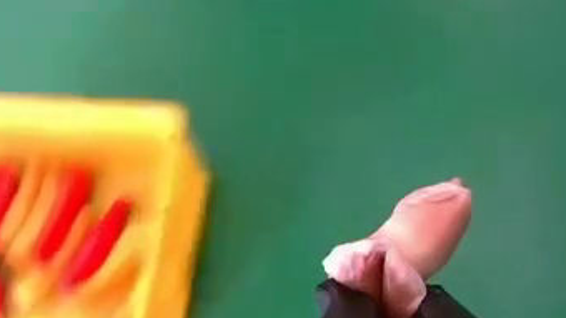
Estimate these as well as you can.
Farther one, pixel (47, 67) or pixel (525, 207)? pixel (47, 67)
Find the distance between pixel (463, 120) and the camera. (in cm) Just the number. 24.5
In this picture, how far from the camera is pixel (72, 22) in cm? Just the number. 33.8
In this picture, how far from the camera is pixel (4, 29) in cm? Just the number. 35.4
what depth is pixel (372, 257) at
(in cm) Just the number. 9.8
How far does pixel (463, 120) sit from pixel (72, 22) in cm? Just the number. 23.4
